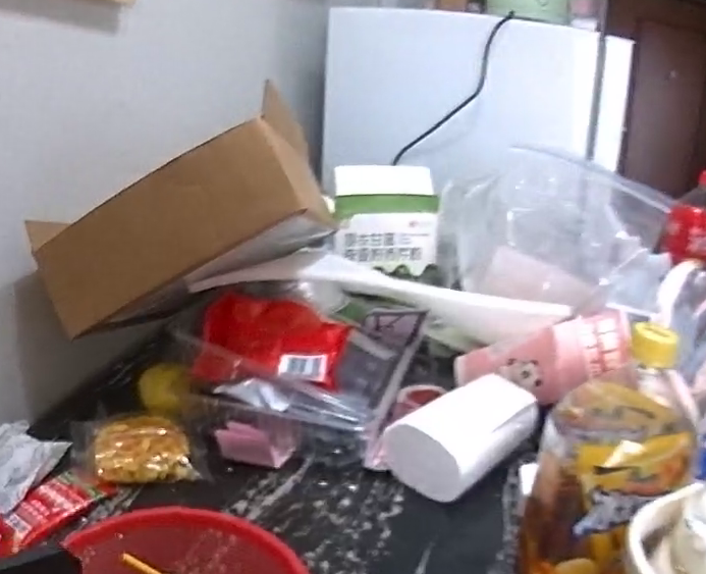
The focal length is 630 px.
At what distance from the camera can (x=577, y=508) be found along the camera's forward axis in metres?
0.342

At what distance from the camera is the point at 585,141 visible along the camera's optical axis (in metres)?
0.982

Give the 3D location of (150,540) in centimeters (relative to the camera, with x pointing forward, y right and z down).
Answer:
(36.6, -13.3, 15.9)

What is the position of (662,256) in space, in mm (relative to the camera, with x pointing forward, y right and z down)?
(763, 404, -61)

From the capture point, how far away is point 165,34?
0.736 metres

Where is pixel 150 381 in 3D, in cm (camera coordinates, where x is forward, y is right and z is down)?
(56.9, -19.2, 8.4)

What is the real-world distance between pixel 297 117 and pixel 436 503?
2.888ft

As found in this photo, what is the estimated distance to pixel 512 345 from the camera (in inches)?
23.45

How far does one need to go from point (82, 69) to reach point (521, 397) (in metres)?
0.554

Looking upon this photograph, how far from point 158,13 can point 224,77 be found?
7.50 inches

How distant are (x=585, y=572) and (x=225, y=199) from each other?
378 mm

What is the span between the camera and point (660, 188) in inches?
137.21

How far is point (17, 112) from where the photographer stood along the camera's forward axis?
1.729 ft

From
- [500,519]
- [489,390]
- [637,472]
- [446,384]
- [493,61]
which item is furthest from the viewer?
[493,61]

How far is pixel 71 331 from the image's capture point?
505 millimetres

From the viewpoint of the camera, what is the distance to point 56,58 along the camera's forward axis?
1.852 ft

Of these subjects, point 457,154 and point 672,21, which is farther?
point 672,21

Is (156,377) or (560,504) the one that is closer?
(560,504)

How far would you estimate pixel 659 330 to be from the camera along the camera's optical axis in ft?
1.126

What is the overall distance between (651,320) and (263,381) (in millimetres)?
402

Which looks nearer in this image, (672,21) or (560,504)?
(560,504)

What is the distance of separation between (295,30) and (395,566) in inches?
38.81

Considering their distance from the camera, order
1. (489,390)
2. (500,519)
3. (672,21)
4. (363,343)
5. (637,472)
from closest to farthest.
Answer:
(637,472) → (500,519) → (489,390) → (363,343) → (672,21)
